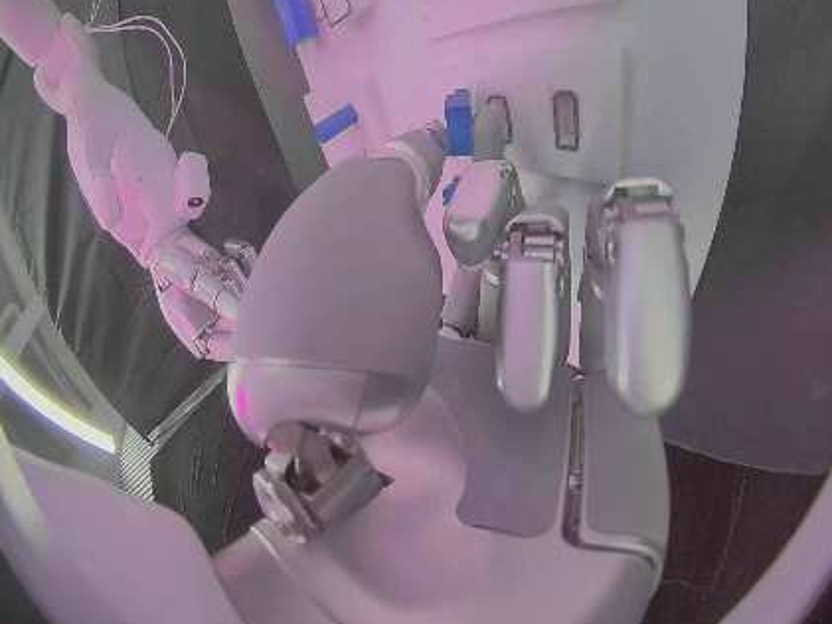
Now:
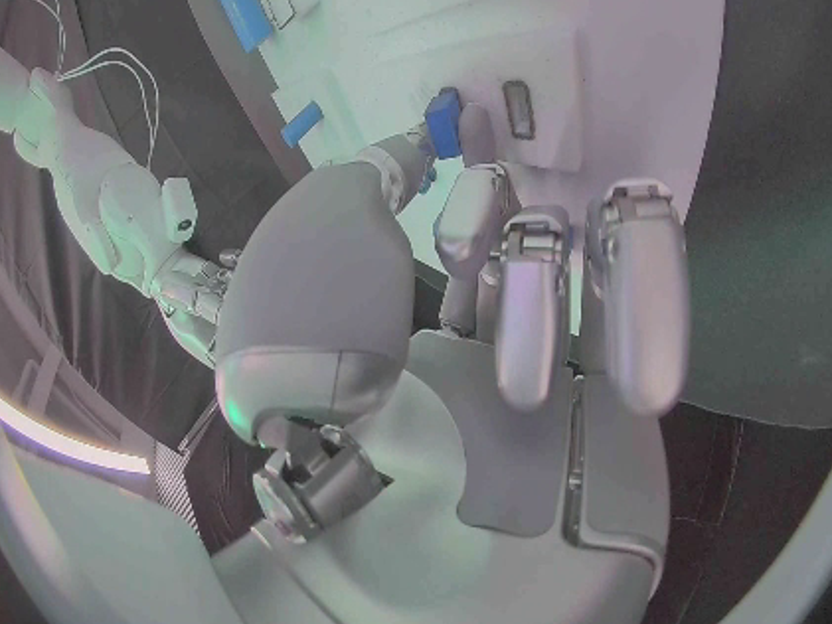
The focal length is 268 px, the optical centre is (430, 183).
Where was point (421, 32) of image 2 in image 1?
[476, 42]
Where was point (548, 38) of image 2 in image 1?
[599, 54]
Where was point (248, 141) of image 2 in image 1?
[264, 148]
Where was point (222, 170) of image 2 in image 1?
[235, 171]
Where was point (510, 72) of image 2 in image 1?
[562, 83]
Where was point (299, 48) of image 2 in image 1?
[342, 50]
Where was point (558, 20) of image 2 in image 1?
[607, 40]
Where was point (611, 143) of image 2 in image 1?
[647, 160]
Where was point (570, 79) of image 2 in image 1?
[615, 93]
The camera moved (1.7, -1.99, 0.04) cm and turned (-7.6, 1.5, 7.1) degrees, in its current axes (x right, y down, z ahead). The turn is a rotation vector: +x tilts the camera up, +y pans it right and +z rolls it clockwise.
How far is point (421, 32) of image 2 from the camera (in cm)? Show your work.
In image 1: (476, 42)
Lens distortion: too large to triangulate
Depth by eye ≈ 12.7 cm
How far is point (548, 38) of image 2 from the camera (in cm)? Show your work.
In image 1: (599, 54)
Lens distortion: too large to triangulate
Depth by eye ≈ 8.6 cm
